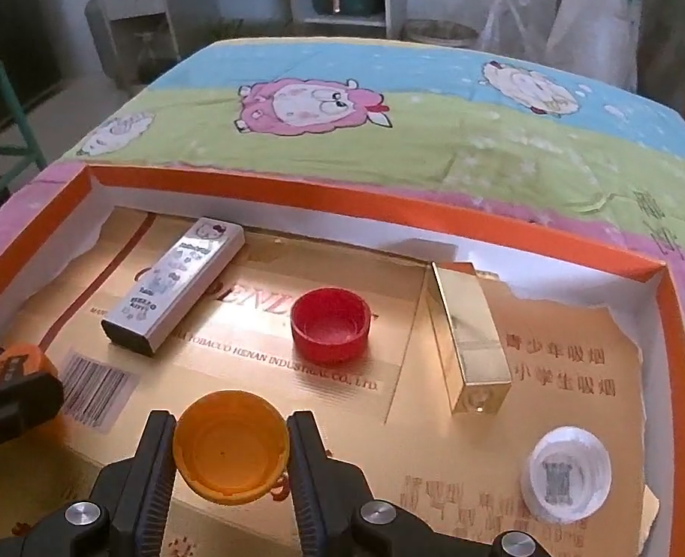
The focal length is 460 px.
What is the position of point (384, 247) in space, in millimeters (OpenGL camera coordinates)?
(20, 14, -211)

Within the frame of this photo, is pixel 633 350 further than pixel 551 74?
No

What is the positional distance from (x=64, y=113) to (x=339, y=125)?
2233 millimetres

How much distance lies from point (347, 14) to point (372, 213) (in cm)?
151.9

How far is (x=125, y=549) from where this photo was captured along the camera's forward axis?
0.060 meters

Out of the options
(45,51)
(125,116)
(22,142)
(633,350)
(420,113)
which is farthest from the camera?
(45,51)

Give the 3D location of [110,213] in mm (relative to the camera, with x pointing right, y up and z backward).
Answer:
(-133, 40, -244)

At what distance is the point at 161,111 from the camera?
34.8 centimetres

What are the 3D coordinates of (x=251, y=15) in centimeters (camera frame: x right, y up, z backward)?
(-31.7, 108.8, -166.9)

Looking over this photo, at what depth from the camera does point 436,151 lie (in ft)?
0.933

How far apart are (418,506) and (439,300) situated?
0.252 feet

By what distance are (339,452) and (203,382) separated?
2.29 inches

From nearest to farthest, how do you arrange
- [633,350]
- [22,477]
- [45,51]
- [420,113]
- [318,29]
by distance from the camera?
[22,477]
[633,350]
[420,113]
[318,29]
[45,51]

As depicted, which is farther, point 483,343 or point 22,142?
point 22,142

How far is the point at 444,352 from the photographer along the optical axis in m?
0.167

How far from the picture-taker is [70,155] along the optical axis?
0.303 meters

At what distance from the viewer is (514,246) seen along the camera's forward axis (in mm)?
191

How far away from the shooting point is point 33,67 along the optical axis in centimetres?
201.5

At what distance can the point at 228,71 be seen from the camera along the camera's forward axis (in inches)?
15.89

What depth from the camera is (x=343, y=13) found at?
143.6cm

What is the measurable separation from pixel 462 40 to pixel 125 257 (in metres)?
1.658

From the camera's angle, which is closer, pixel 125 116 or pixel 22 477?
pixel 22 477

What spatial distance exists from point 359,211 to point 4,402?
0.160 metres
